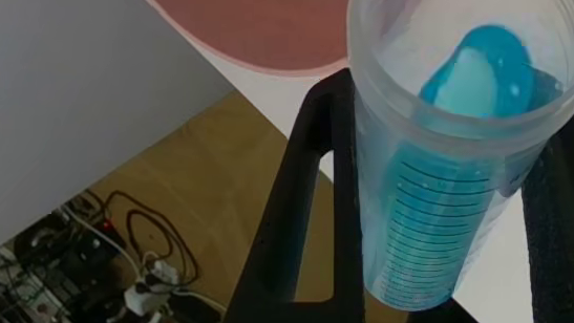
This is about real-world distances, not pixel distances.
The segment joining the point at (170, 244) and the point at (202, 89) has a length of 1.613 m.
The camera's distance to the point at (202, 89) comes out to 0.803 m.
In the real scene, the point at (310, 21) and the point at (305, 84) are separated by 0.098 m, point to point.
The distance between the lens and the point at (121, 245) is 2.581 m.
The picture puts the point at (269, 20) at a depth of 0.253 m.
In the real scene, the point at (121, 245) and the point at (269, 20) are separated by 2.424 m, point to point.
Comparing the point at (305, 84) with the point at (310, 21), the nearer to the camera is the point at (310, 21).
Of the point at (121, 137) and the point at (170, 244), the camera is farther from the point at (170, 244).
